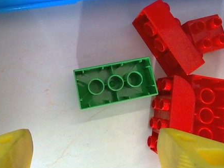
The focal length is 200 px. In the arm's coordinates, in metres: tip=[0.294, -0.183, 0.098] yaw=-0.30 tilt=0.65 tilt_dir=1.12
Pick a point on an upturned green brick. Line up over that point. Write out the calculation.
Upturned green brick: at (114, 82)
Where the gripper would land: (83, 123)
Gap right in the image ≈ 0.024 m
Gap up in the image ≈ 0.034 m
Image right, in the arm's axes = (cos(yaw), sin(yaw)) = (cos(-0.30), sin(-0.30)) = (0.955, -0.296)
Image up, in the arm's axes = (-sin(yaw), cos(yaw)) = (0.296, 0.955)
Move = gap right × image right + gap up × image up = 0.024 × (0.955, -0.296) + 0.034 × (0.296, 0.955) = (0.033, 0.025) m
New position = tip + move = (0.294, -0.183) + (0.033, 0.025) = (0.327, -0.158) m
Distance to move = √(0.033² + 0.025²) = 0.041 m
Lined up already (within 0.02 m)? 0.041 ≥ 0.02, so no
